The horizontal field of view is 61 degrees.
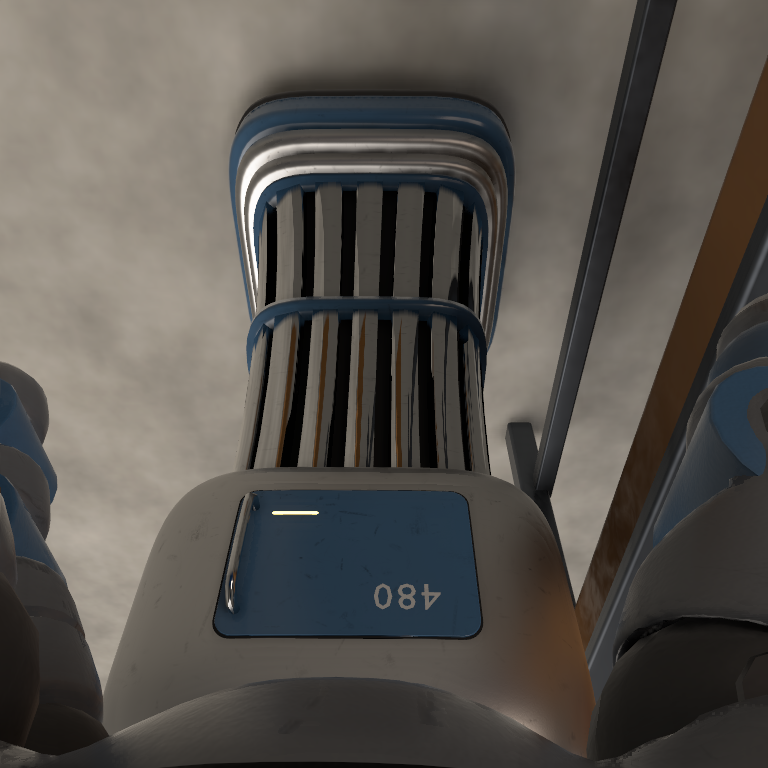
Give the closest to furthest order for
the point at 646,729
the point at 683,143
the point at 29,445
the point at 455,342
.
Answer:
1. the point at 646,729
2. the point at 29,445
3. the point at 455,342
4. the point at 683,143

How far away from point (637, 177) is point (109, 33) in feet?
3.064

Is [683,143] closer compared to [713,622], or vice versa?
[713,622]

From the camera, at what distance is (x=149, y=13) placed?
1016 millimetres

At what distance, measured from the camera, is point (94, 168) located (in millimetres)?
1176

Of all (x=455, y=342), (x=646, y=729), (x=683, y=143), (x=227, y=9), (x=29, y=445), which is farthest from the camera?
(x=683, y=143)

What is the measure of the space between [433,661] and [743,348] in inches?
14.53

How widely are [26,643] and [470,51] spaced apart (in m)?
1.156

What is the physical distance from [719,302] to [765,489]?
1.375 ft

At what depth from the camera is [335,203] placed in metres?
0.918

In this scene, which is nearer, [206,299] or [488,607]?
[488,607]

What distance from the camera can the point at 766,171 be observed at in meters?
0.384

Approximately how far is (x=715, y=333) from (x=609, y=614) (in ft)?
1.122

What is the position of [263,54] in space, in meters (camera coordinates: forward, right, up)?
(1.053, -0.196, 0.537)

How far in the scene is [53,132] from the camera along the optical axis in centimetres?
113.5

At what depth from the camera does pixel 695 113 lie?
111.0cm

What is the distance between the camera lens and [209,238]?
4.151 ft

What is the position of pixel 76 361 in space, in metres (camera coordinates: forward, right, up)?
(1.463, -0.696, 0.051)

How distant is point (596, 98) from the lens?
1.095 metres

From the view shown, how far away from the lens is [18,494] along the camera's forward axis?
0.092 m

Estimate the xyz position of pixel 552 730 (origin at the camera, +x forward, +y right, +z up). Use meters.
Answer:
(0.400, 0.104, -0.214)

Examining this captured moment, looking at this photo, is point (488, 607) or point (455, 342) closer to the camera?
point (488, 607)

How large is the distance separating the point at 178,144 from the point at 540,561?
3.243 ft
